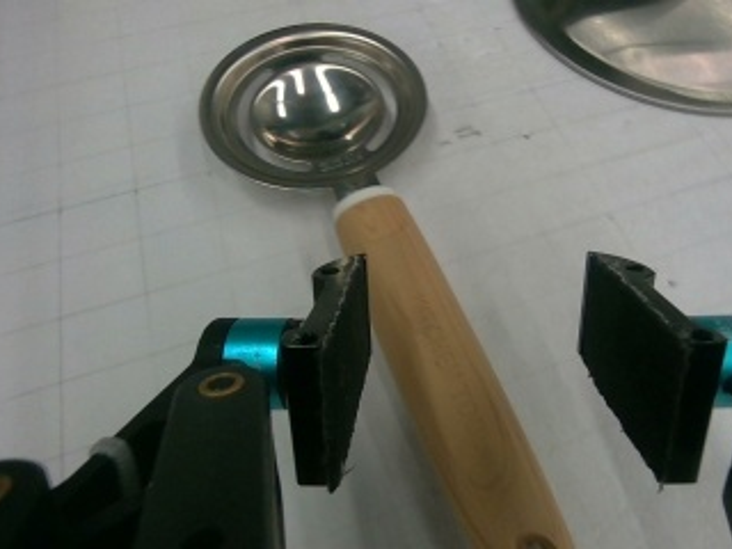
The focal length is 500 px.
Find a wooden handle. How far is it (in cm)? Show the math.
Pixel: (470, 431)
Endpoints: (405, 400), (485, 361)
Size in pixels = √((485 - 405)² + (400 - 361)²) = 89 px
Physical size ≈ 2.1 cm
Distance = focal length · physical size / size in pixels = 500 · 2.1 / 89 = 11.8 cm
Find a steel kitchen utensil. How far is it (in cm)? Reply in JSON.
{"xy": [698, 56], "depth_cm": 19.0}
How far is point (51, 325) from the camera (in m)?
0.140
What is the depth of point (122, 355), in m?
0.136
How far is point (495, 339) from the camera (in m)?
0.139
